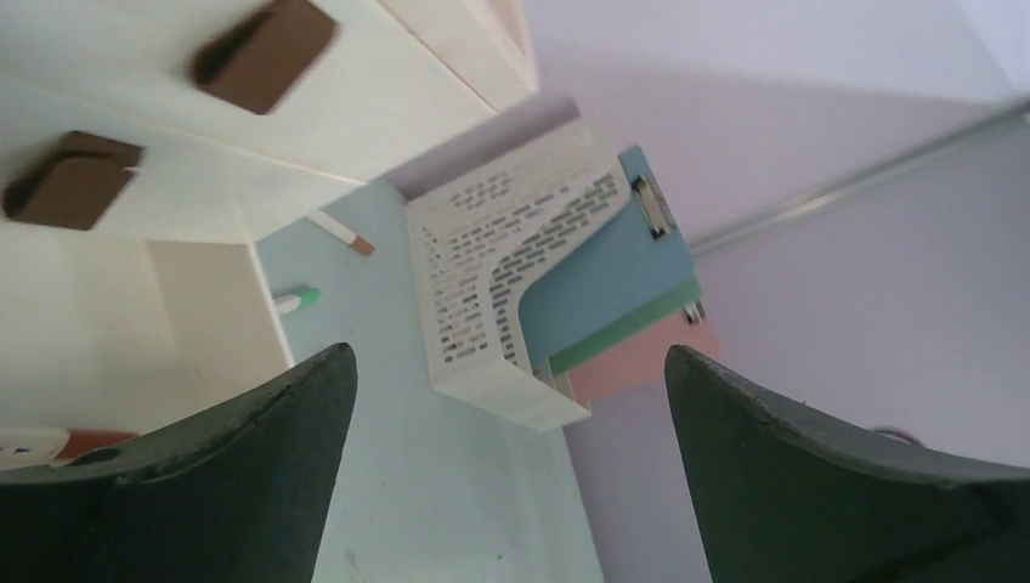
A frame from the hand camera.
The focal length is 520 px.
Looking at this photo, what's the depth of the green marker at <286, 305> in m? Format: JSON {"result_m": 0.392}
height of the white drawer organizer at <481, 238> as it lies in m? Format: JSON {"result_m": 0.254}
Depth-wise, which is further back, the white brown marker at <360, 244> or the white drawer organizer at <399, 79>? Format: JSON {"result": "white brown marker"}
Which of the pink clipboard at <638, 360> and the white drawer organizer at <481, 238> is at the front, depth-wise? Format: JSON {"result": "white drawer organizer"}
